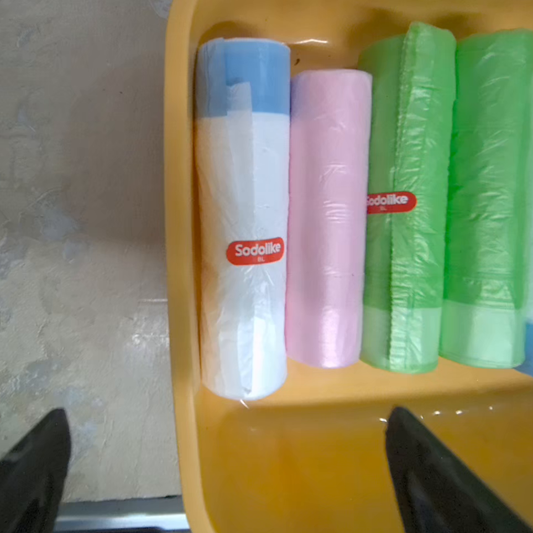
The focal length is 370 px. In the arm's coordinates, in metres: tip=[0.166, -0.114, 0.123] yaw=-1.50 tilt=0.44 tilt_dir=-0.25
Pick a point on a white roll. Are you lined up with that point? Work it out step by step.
White roll: pixel (243, 235)
Going straight down, the gripper lands at: (208, 328)
Offset right in the image: about 0.015 m
Offset up in the image: about 0.038 m
Image right, in the arm's axes = (cos(yaw), sin(yaw)) = (cos(-1.50), sin(-1.50)) = (0.071, -0.997)
Image up, in the arm's axes = (-sin(yaw), cos(yaw)) = (0.997, 0.071)
Move = offset right * image right + offset up * image up = 0.015 * (0.071, -0.997) + 0.038 * (0.997, 0.071) = (0.039, -0.012) m
Goal = tip + move = (0.166, -0.114) + (0.039, -0.012) = (0.205, -0.126) m
Length of the move = sqrt(0.039^2 + (-0.012)^2) = 0.041 m
Lined up (within 0.02 m)? 0.041 >= 0.02, so no
